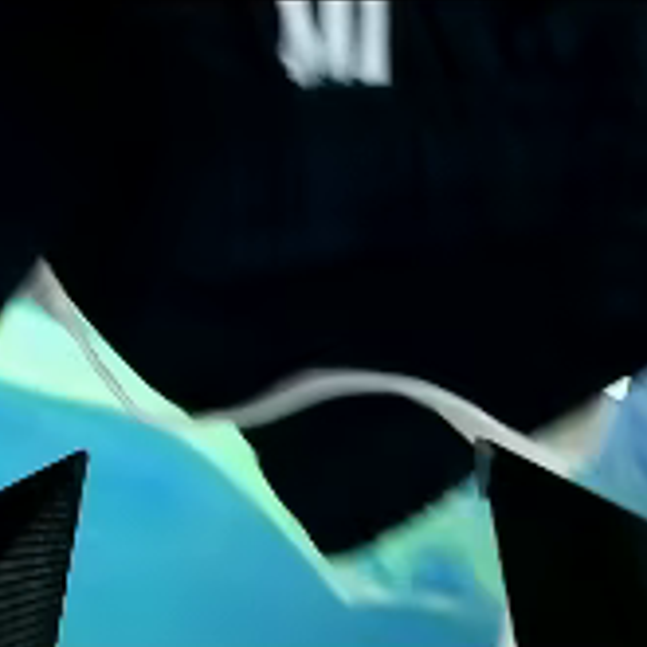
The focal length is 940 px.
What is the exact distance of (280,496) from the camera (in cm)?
26.2

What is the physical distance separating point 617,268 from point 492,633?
0.121 m

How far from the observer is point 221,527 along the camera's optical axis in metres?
0.257

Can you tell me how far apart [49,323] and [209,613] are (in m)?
0.090

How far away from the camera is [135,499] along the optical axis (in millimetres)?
250

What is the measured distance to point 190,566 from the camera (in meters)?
0.253

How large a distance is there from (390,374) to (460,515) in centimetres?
4.8

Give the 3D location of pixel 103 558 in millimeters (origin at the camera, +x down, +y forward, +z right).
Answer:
(63, 246, -58)

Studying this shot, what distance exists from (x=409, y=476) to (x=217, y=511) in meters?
0.058

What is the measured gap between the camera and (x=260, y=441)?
26.2 cm

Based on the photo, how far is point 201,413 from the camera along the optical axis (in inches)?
10.11

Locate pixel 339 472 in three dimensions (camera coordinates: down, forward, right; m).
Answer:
(0.043, 0.269, 0.004)

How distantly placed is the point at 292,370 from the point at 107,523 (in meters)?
0.066

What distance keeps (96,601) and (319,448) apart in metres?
0.074

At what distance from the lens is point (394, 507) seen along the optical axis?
0.275 meters

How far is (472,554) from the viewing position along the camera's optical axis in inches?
11.12

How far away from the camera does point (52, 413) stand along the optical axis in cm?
24.3

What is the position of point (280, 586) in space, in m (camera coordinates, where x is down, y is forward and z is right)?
(0.073, 0.261, -0.012)
